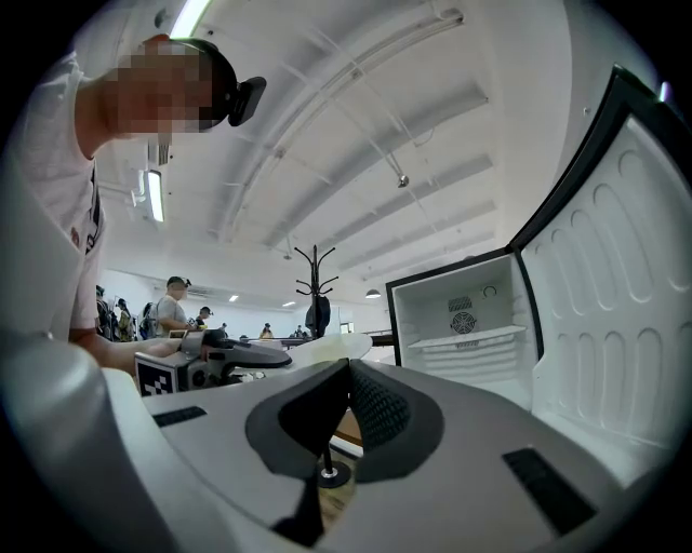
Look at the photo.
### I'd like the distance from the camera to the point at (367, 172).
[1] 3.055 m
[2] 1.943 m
[1] 3.055 m

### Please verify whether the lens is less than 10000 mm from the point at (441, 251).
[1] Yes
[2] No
[1] Yes

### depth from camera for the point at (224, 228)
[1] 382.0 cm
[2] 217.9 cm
[1] 382.0 cm

